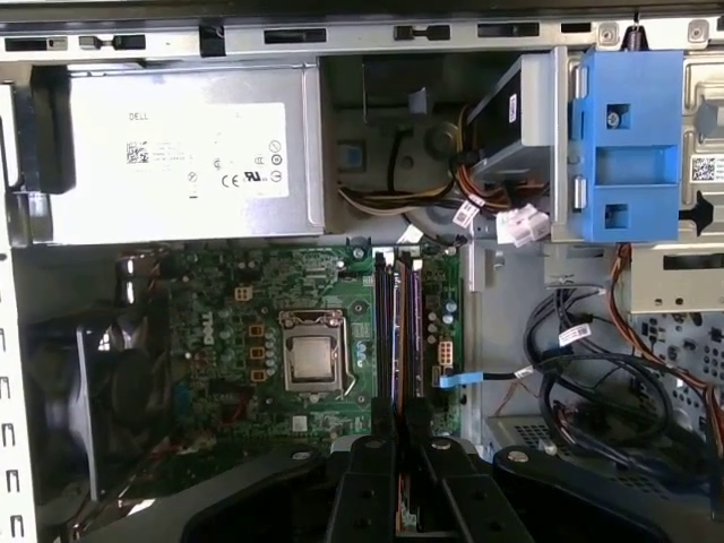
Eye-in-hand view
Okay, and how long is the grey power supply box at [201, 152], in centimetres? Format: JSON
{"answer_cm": 11.6}
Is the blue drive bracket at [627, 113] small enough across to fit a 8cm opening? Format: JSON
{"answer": true}
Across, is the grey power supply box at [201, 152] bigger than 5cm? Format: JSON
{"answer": true}
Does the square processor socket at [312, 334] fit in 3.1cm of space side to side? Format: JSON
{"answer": false}
